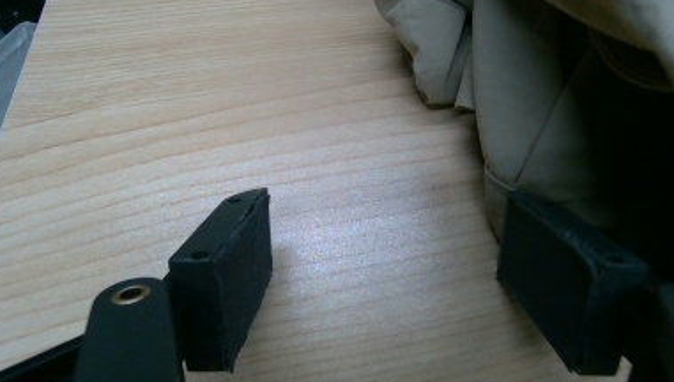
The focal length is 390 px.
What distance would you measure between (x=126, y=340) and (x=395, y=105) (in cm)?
11.0

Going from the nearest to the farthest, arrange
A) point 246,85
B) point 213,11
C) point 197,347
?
point 197,347
point 246,85
point 213,11

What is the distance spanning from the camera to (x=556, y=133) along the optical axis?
95 mm

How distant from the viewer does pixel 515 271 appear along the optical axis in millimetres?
83

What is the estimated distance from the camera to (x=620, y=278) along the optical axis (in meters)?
0.061

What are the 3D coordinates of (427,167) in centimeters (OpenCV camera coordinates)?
(2.9, -0.8, 12.4)

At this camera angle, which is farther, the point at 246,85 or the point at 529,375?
the point at 246,85

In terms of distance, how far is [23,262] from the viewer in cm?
10.9

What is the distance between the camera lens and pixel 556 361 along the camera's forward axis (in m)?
0.094

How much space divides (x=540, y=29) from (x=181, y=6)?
146 millimetres

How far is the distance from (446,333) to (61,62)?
0.552 feet

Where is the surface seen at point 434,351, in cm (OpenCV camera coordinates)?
(2.5, 4.1, 9.6)

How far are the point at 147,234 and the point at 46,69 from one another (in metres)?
0.087

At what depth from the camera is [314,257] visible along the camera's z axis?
0.109 metres

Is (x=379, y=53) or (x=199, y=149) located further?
(x=379, y=53)

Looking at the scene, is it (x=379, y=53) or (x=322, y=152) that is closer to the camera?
(x=322, y=152)

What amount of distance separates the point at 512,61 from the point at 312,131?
0.065 m

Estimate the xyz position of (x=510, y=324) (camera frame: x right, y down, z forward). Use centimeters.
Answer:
(4.6, 3.5, 9.9)

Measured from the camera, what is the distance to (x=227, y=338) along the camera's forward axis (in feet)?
0.225

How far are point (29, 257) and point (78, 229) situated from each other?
0.046 feet

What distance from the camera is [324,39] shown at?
0.509ft

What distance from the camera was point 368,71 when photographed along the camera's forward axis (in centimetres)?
14.6

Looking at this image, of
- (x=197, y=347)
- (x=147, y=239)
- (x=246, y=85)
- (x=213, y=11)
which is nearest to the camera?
(x=197, y=347)
